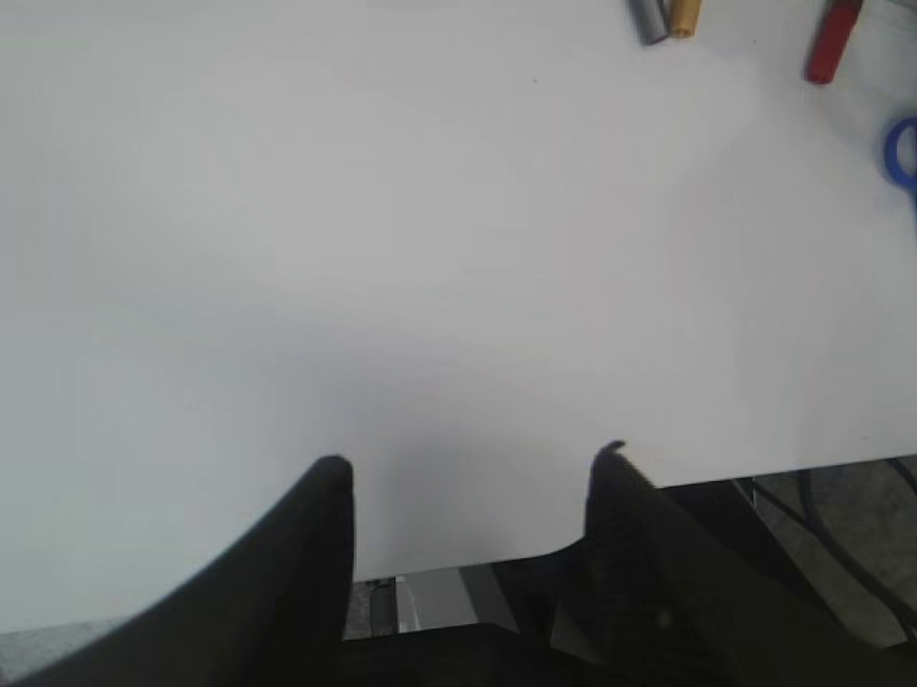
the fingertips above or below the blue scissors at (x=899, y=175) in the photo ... Below.
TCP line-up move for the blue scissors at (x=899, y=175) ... Right 21.5 centimetres / up 1.4 centimetres.
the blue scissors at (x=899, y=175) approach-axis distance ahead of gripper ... 25.6 centimetres.
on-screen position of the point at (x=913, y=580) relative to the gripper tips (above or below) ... Below.
